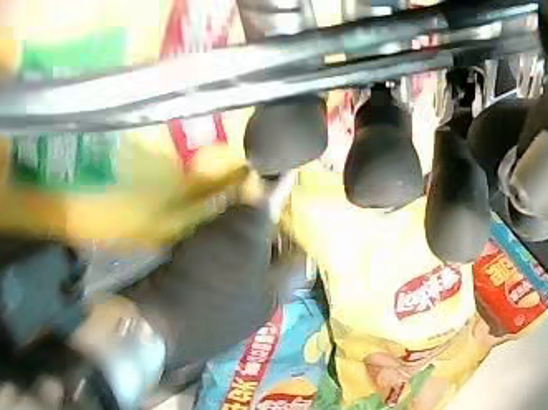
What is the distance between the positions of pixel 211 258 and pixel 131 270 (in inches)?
1.59

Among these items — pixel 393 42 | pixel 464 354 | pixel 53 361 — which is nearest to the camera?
pixel 393 42

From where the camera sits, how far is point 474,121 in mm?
116

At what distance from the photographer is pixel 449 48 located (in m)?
0.118

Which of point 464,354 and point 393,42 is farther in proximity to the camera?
point 464,354

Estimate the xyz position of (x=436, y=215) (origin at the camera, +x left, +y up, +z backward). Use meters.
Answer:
(-0.040, -0.003, -0.122)

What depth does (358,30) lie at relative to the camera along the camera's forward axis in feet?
0.380

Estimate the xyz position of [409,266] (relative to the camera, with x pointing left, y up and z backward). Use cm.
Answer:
(-12.1, -5.6, -44.9)

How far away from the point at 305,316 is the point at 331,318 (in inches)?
1.02

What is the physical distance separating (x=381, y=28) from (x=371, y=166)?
0.031m

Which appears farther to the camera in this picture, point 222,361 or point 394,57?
point 222,361

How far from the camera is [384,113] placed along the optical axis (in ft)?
0.425

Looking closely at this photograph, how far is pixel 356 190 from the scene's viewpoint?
123 millimetres

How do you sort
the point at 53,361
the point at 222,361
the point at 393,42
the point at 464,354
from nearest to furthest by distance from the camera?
the point at 393,42 < the point at 53,361 < the point at 222,361 < the point at 464,354

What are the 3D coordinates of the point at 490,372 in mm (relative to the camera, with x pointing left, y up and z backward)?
(-281, -221, -634)

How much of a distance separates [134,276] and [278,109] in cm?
17.8

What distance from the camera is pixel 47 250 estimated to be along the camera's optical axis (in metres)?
0.238

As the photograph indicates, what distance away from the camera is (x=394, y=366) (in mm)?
491

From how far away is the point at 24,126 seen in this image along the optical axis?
12.1 cm

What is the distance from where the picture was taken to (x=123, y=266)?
291 mm

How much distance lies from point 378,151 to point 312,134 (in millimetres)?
16

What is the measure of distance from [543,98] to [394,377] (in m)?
0.478
